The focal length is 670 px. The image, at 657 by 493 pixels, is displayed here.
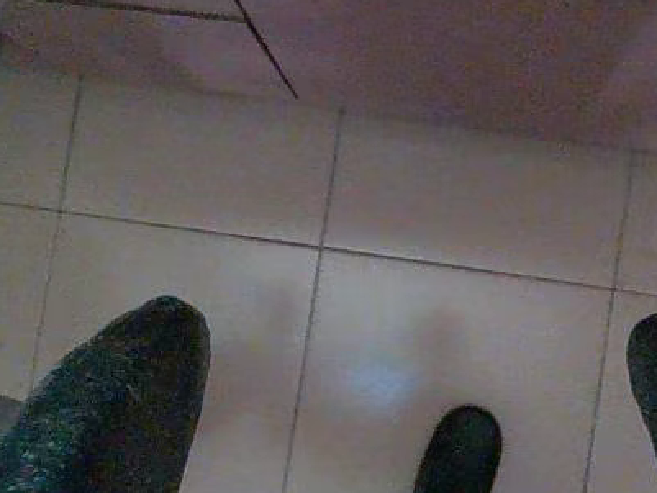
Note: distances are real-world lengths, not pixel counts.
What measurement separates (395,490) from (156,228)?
366 millimetres

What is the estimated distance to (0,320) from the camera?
0.718 meters

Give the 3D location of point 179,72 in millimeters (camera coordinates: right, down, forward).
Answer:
(-138, -161, 628)

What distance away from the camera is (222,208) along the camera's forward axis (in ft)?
2.275

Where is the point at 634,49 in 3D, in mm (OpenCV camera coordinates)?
(191, -123, 407)

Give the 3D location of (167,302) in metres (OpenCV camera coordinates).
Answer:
(-0.024, 0.008, 0.099)

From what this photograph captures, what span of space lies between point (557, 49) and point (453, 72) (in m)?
0.087

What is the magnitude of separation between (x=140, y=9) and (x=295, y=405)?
389 mm

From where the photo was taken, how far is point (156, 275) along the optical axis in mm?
697

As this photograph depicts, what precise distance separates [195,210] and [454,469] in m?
0.371

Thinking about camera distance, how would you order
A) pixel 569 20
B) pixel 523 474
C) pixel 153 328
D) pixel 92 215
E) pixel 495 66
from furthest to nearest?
pixel 92 215 > pixel 523 474 > pixel 495 66 > pixel 569 20 > pixel 153 328

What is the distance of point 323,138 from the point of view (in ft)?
2.244

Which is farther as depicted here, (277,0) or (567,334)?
(567,334)

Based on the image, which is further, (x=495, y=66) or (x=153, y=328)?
(x=495, y=66)

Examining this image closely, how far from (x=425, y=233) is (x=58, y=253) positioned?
391 mm

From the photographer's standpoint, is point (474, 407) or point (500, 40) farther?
point (474, 407)

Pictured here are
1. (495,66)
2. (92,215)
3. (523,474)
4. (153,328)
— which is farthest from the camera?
(92,215)

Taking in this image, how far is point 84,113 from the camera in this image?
2.380ft

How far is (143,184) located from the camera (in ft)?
2.324

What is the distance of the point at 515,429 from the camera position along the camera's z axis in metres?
0.626

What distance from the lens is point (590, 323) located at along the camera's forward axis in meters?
0.624

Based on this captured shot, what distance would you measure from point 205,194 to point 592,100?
15.25 inches

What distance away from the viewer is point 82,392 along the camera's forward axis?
0.226 feet
